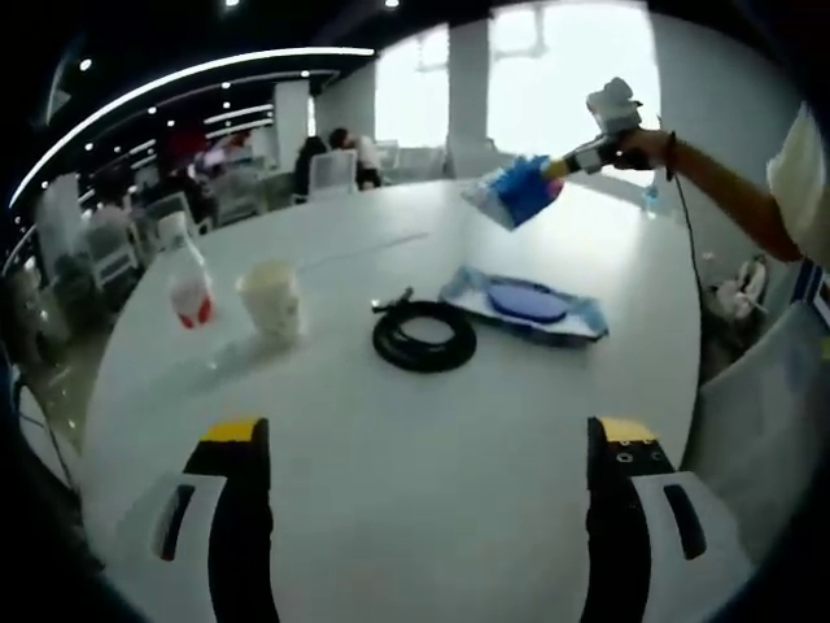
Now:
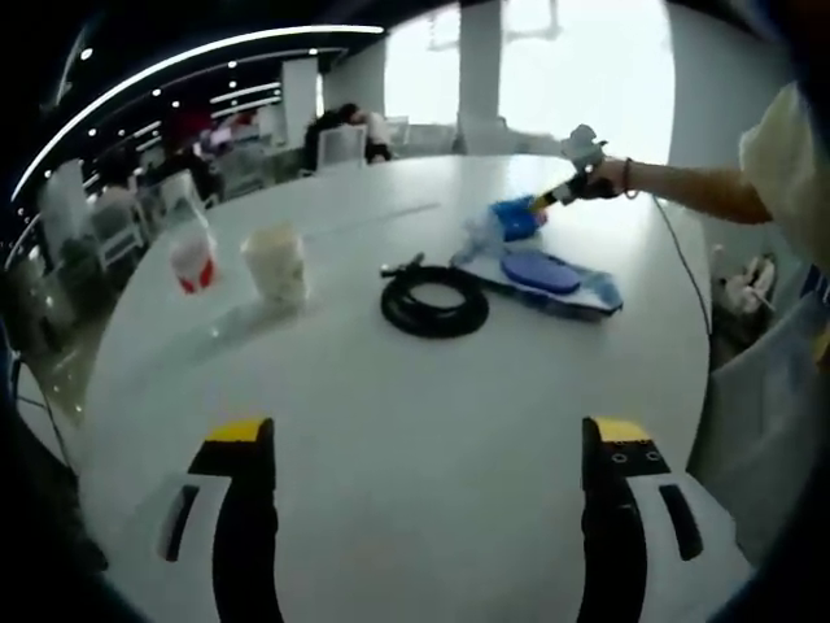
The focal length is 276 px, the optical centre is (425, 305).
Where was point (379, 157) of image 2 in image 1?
[369, 183]
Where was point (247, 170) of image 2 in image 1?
[240, 193]
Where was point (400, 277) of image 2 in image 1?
[390, 312]
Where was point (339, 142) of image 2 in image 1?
[330, 166]
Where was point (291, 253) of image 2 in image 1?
[285, 291]
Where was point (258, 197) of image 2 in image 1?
[252, 225]
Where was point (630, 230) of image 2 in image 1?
[618, 249]
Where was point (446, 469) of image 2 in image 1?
[438, 495]
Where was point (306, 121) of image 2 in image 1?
[298, 144]
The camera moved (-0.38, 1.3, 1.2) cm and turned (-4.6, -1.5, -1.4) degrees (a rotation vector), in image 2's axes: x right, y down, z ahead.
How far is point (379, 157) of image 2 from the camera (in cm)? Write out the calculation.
Same point in image 1: (369, 183)
Lens distortion: too large to triangulate
Estimated depth ≈ 227.8 cm
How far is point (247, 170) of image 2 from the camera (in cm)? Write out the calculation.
Same point in image 1: (240, 193)
Lens distortion: too large to triangulate
Estimated depth ≈ 209.0 cm
